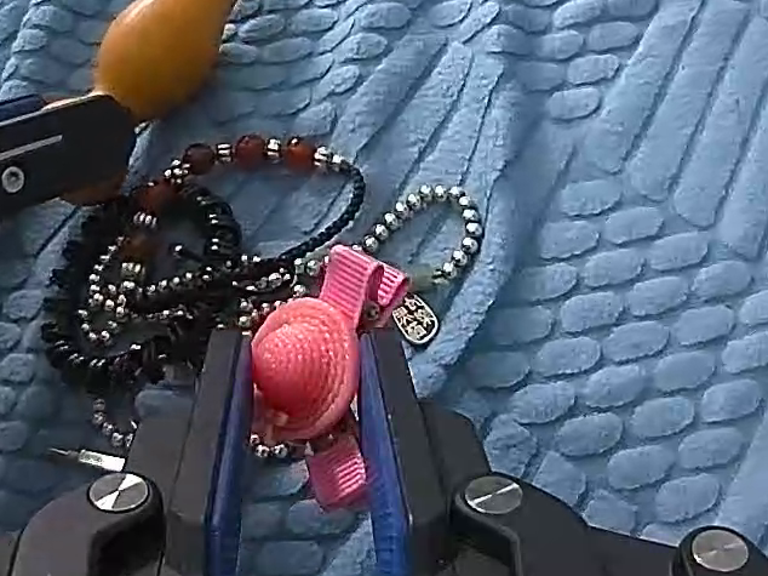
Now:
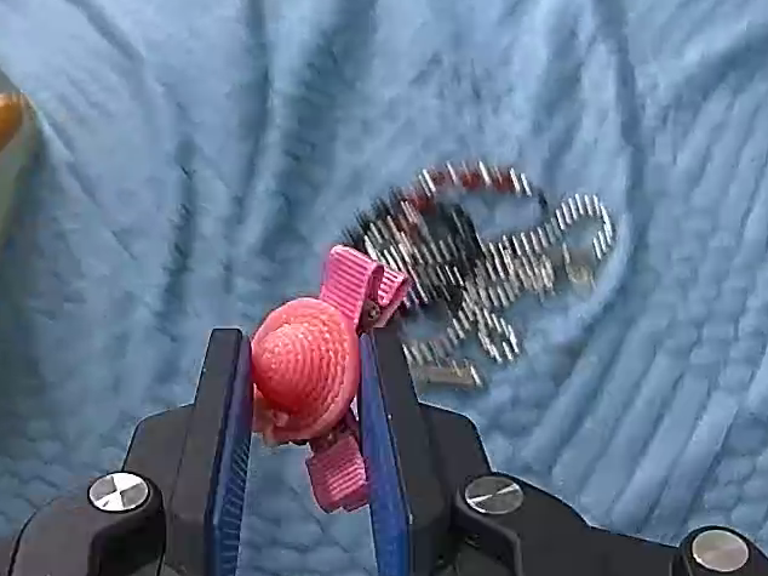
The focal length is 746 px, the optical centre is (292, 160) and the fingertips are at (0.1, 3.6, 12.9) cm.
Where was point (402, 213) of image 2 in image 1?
[138, 212]
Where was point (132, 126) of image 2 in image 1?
out of view
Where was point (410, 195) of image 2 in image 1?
[154, 188]
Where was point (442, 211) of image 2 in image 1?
[195, 210]
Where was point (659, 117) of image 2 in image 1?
[575, 36]
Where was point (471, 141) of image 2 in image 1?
[273, 91]
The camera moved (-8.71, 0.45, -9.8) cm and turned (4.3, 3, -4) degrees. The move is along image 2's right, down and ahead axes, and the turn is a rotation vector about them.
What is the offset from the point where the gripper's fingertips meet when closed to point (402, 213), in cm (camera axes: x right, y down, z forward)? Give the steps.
Same point in image 1: (138, 212)
Lens distortion: small
With the camera's turn undone = (138, 212) rotated by (-4.3, -3, 4) degrees = (90, 257)
Disparity in x = 90 - 402 = -312 px
Pixels from centre = 90 - 292 = -202 px
Depth = (focal length · move right - pixels from centre · move ahead) / disparity = (746 · (-8.71) - (-202) · (-9.8)) / (-312) = (-6497.66 - 1979.6) / (-312) = -8477.26 / (-312) = 27.2 cm
Right of the camera = (x - centre x) · depth / focal length = (402 - 292) · 27.2 / 746 = 4.0 cm
Down from the camera = (y - centre y) · depth / focal length = (213 - 160) · 27.2 / 746 = 1.9 cm
From the fingertips = (right, down, depth) - fingertips = (4.0, 1.9, 27.2) - (0.1, 3.6, 12.9) = (3.9, -1.7, 14.3) cm
Would the fingertips close on that exact spot? no
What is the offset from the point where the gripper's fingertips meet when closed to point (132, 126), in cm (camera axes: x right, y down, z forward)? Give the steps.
Same point in image 1: out of view, so can't triangulate
Depth ≈ 34.2 cm
Right of the camera ≈ -7.5 cm
Down from the camera ≈ -1.6 cm
From the fingertips = (right, down, depth) - fingertips = (-7.5, -1.6, 34.2) - (0.1, 3.6, 12.9) = (-7.6, -5.2, 21.3) cm
Would the fingertips close on that exact spot? no
